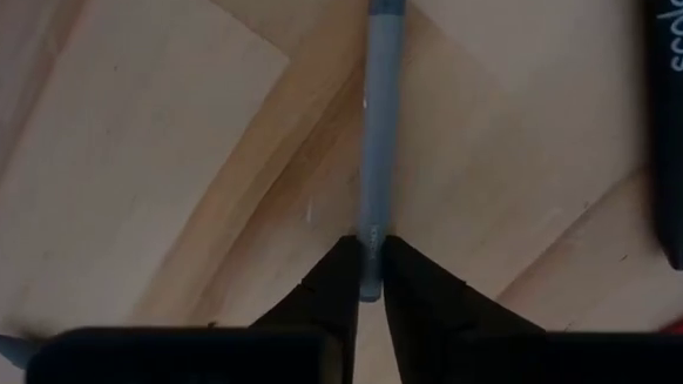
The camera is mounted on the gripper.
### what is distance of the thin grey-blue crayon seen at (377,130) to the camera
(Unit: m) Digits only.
0.091

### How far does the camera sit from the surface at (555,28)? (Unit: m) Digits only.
0.089

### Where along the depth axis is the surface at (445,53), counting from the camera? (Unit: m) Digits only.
0.089

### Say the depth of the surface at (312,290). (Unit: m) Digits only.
0.072

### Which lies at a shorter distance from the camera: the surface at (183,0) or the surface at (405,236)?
surface at (183,0)

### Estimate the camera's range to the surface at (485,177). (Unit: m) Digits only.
0.103

